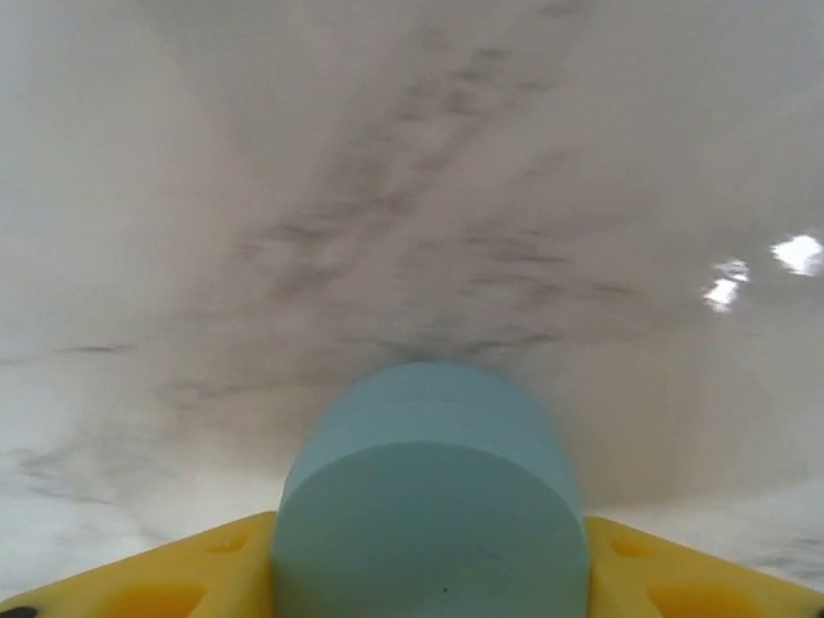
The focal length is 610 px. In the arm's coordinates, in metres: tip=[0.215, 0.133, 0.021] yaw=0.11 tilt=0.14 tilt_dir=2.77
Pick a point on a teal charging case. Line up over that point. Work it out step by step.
Teal charging case: pixel (426, 548)
Going straight down, the gripper lands at: (435, 537)
Offset right in the picture ≈ 0.001 m
Offset up in the picture ≈ 0.012 m
Picture right, in the arm's axes = (cos(yaw), sin(yaw)) = (cos(0.11), sin(0.11)) = (0.994, 0.110)
Picture up, in the arm's axes = (-sin(yaw), cos(yaw)) = (-0.110, 0.994)
Move = offset right * picture right + offset up * picture up = 0.001 * (0.994, 0.110) + 0.012 * (-0.110, 0.994) = (0.000, 0.012) m
Goal = tip + move = (0.215, 0.133) + (0.000, 0.012) = (0.215, 0.145) m
Length of the move = sqrt(0.000^2 + 0.012^2) = 0.012 m
Lined up before moving (within 0.02 m)? 0.012 < 0.02, so yes
